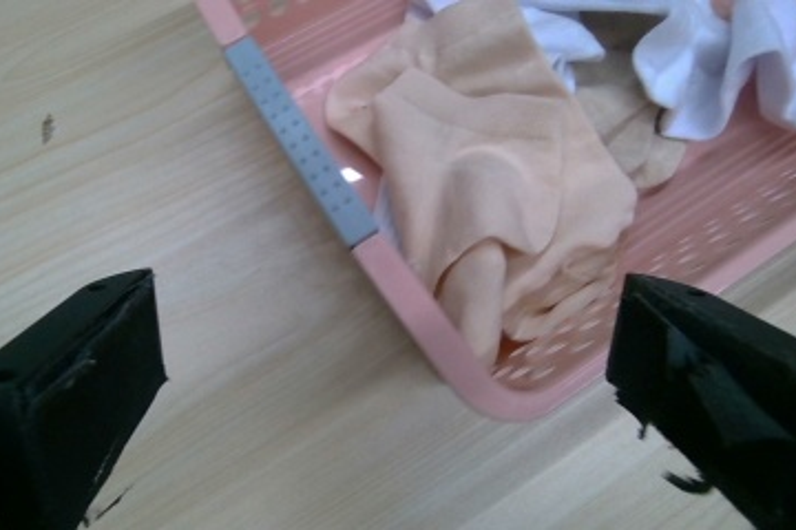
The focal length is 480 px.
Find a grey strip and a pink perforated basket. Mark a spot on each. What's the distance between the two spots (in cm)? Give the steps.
Grey strip: at (310, 155), depth ~ 14.4 cm
Pink perforated basket: at (726, 188), depth ~ 23.0 cm
Gap in the image plane ~ 19.5 cm
Depth gap = 23.0 - 14.4 = 8.6 cm
Distance = sqrt(gap in the image plane**2 + depth gap**2) = sqrt(19.5**2 + 8.6**2) = 21.3 cm
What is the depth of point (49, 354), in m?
0.063
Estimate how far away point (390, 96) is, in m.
0.214
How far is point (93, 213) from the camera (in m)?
0.229
